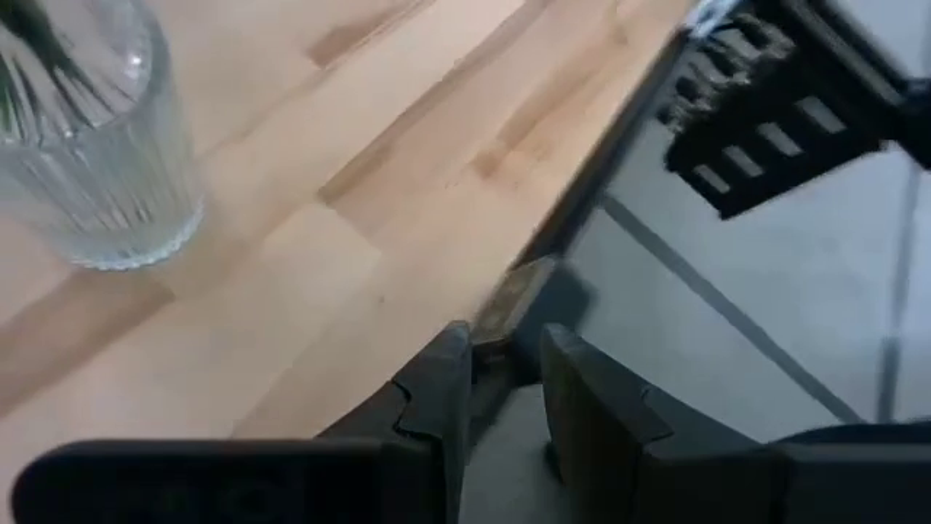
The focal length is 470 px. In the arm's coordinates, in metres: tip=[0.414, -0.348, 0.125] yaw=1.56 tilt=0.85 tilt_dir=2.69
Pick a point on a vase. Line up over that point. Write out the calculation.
Vase: pixel (102, 191)
Spot straight below the gripper: (381, 400)
Gap right in the picture: about -0.101 m
Gap up in the picture: about 0.046 m
Picture right, in the arm's axes = (cos(yaw), sin(yaw)) = (cos(1.56), sin(1.56)) = (0.011, 1.000)
Picture up, in the arm's axes = (-sin(yaw), cos(yaw)) = (-1.000, 0.011)
Move = gap right * picture right + gap up * picture up = -0.101 * (0.011, 1.000) + 0.046 * (-1.000, 0.011) = (-0.047, -0.100) m
Goal = tip + move = (0.414, -0.348) + (-0.047, -0.100) = (0.367, -0.448) m
Distance to move = sqrt((-0.047)^2 + (-0.100)^2) = 0.110 m
Already lined up (within 0.02 m)? 0.110 >= 0.02, so no
